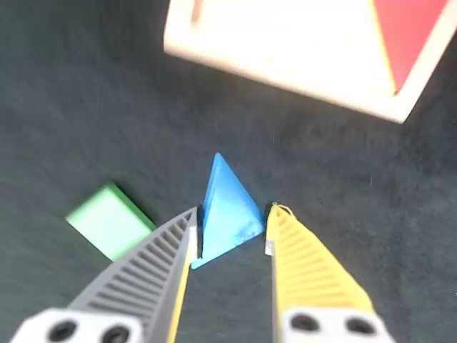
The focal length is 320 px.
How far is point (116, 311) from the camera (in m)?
0.079
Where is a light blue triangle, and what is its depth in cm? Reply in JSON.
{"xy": [232, 217], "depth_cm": 12.5}
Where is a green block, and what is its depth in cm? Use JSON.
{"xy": [108, 219], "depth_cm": 19.6}
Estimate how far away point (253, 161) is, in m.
0.183
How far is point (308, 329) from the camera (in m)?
0.074
